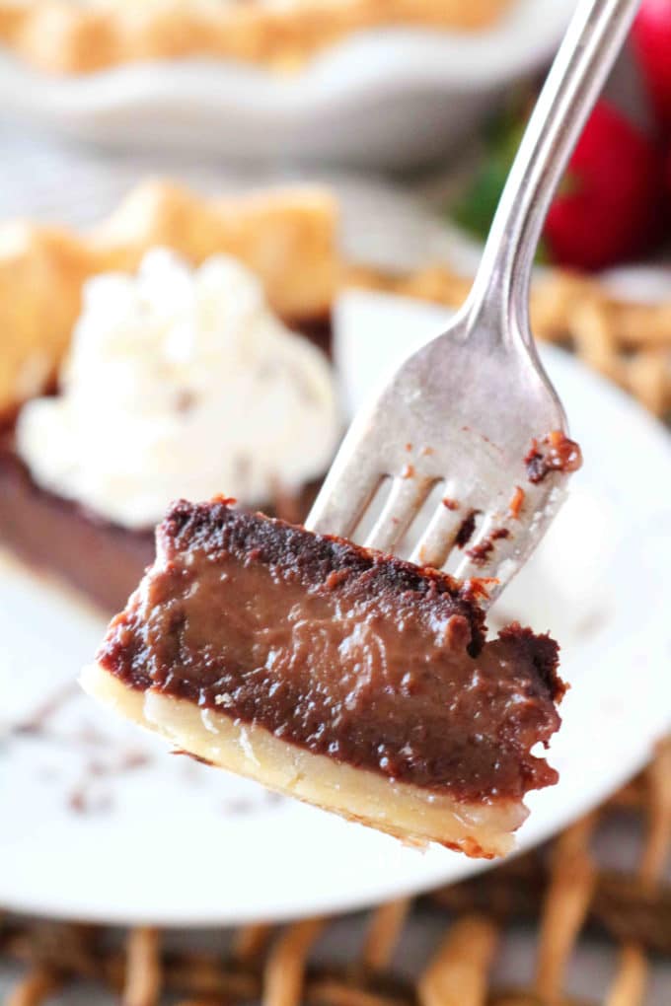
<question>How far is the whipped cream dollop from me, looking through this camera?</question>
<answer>The whipped cream dollop sits about 33.0cm away.</answer>
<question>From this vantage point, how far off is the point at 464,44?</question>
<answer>Close to 43.8cm.</answer>
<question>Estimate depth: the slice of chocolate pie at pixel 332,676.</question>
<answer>The slice of chocolate pie at pixel 332,676 sits about 20.4cm away.</answer>
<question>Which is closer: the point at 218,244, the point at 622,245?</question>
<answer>Should be the point at 218,244.</answer>
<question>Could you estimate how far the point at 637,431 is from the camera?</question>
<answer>Depth: 35.5cm.</answer>
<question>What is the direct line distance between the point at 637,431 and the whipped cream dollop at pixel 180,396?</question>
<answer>Roughly 8.4cm in a straight line.</answer>
